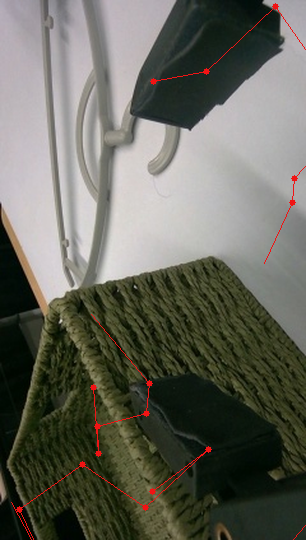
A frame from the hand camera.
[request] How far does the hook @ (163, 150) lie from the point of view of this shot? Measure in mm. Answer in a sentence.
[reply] The estimated depth of the hook @ (163, 150) from the camera is 220 millimetres.
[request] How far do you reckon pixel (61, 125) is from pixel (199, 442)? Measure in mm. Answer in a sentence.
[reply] From pixel (61, 125) to pixel (199, 442) it is 378 millimetres.
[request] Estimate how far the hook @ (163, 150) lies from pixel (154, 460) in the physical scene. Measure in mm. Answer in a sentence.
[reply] The distance from pixel (154, 460) to the hook @ (163, 150) is 205 millimetres.
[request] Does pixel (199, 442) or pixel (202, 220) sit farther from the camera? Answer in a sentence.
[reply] Comparing pixel (202, 220) and pixel (199, 442), the more distant object is pixel (202, 220).
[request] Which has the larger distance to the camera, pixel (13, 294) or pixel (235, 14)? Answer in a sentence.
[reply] Comparing pixel (13, 294) with pixel (235, 14), the object at greater depth is pixel (13, 294).
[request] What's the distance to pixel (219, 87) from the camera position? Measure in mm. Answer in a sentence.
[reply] Pixel (219, 87) sits 77 millimetres from the camera.
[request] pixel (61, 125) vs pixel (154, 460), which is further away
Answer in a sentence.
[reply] Between pixel (61, 125) and pixel (154, 460), the greater distance from the camera belongs to pixel (61, 125).
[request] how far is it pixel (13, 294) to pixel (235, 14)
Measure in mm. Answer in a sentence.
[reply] The distance separating pixel (13, 294) and pixel (235, 14) is roughly 2482 millimetres.
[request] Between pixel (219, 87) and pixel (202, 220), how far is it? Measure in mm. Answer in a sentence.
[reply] Pixel (202, 220) and pixel (219, 87) sit about 128 millimetres from each other.
